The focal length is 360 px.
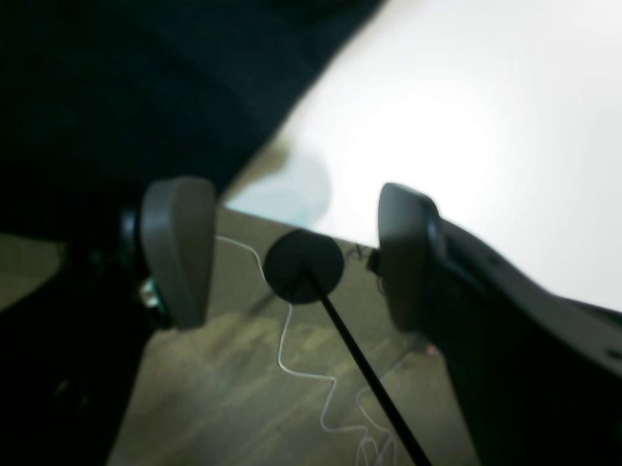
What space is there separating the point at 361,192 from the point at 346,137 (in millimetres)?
21

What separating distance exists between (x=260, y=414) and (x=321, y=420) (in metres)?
0.217

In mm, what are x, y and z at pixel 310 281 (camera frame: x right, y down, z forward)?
(-2, 134, 969)

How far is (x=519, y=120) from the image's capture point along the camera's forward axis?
13.8 centimetres

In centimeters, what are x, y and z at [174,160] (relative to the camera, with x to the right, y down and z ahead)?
(-4.6, -2.5, 11.9)

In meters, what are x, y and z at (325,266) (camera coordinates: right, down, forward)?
(0.039, 0.094, 0.996)

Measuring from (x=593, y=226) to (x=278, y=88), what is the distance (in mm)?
157

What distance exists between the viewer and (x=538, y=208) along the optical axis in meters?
0.156

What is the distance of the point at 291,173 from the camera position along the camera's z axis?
12.5 centimetres

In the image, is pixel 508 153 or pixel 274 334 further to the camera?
pixel 274 334

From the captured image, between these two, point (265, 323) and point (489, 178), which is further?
point (265, 323)

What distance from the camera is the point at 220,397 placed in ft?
3.384

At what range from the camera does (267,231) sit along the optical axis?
2.971 ft

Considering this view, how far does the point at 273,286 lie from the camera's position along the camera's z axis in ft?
3.176

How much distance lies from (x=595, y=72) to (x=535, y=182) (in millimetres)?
45

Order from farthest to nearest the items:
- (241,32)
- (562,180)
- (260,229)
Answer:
(260,229)
(562,180)
(241,32)

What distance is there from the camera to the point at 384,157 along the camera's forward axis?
0.131m

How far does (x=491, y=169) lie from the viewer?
5.63 inches

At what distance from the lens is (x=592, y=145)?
0.152m

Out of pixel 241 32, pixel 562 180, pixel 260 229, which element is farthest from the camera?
pixel 260 229

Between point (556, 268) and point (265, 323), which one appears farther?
point (265, 323)

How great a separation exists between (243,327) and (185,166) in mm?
923
